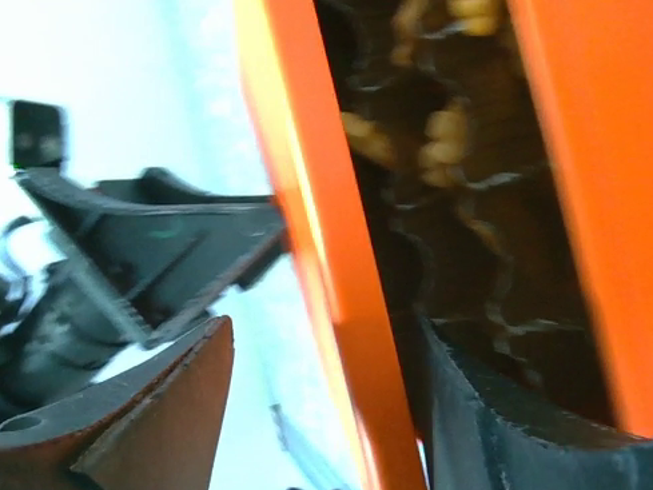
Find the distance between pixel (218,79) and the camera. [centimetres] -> 51.1 centimetres
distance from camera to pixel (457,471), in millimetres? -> 90 millimetres
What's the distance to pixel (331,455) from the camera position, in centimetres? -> 54.3 centimetres
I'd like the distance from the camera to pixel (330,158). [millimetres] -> 116 millimetres
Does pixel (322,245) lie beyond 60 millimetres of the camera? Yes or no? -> Yes
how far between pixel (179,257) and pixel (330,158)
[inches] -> 5.7 inches
